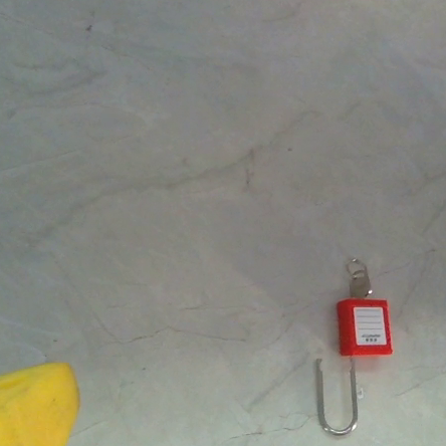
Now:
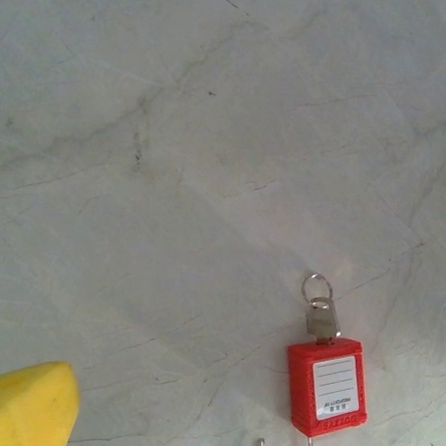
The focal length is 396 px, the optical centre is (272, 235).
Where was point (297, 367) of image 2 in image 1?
[342, 309]
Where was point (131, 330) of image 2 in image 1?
[241, 277]
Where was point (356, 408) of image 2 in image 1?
[384, 343]
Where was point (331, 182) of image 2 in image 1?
[366, 204]
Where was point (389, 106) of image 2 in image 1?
[405, 160]
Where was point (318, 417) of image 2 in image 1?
[357, 343]
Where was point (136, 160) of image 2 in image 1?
[247, 183]
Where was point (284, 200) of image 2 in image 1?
[334, 212]
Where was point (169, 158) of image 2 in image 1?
[265, 183]
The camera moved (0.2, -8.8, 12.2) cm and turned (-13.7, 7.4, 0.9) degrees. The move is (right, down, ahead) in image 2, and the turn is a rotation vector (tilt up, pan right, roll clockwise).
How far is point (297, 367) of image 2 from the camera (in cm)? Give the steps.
Same point in image 1: (342, 309)
Lens distortion: small
Without the rotation = (342, 309) rotated by (13.7, -7.4, -0.9) degrees = (290, 212)
Disparity in y = 212 - 367 = -155 px
Pixels from centre = 212 - 235 = -23 px
Depth = (focal length * move down - pixels from centre * move ahead) / disparity = (396 * (-8.8) - (-23) * 12.2) / (-155) = (-3484.8 - (-280.6)) / (-155) = -3204.2 / (-155) = 20.7 cm
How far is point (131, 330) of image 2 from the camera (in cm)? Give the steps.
Same point in image 1: (241, 277)
Lens distortion: small
Without the rotation = (241, 277) rotated by (13.7, -7.4, -0.9) degrees = (188, 183)
Disparity in y = 183 - 330 = -147 px
Pixels from centre = 183 - 235 = -52 px
Depth = (focal length * move down - pixels from centre * move ahead) / disparity = (396 * (-8.8) - (-52) * 12.2) / (-147) = (-3484.8 - (-634.4)) / (-147) = -2850.4 / (-147) = 19.4 cm
